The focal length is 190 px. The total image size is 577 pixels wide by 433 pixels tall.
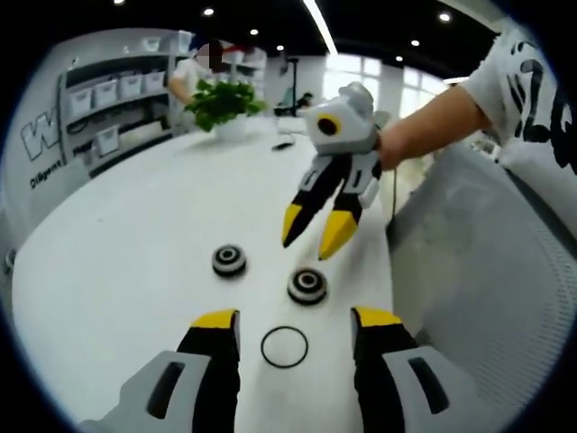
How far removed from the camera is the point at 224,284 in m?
0.206

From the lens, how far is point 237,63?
2.583m

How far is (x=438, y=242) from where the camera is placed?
0.208 meters

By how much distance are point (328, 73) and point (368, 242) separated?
196.54 inches

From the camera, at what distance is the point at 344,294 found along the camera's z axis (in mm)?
202

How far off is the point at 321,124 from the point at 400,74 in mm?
5226

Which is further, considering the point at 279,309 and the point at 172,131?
the point at 172,131

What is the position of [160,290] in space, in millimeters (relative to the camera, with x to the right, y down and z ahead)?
(-162, 84, 184)

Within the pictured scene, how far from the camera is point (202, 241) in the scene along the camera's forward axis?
26.2cm

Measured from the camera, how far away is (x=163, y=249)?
240 millimetres

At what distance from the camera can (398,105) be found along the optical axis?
3.550 meters

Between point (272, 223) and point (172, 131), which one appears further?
point (172, 131)

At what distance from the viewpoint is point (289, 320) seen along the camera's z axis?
175 mm

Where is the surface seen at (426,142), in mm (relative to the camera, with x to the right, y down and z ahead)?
(212, -127, 232)

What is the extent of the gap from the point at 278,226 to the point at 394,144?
213 mm

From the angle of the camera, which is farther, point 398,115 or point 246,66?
point 398,115

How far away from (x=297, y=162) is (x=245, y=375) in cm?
51.9
